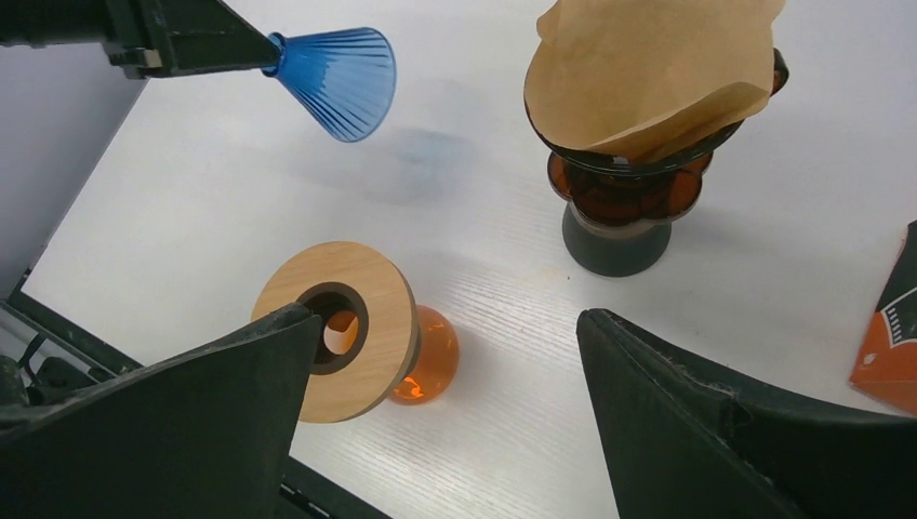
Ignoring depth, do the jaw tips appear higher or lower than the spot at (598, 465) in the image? higher
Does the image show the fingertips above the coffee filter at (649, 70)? no
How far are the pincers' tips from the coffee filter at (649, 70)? 7.5 in
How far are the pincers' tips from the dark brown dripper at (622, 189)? 6.6 in
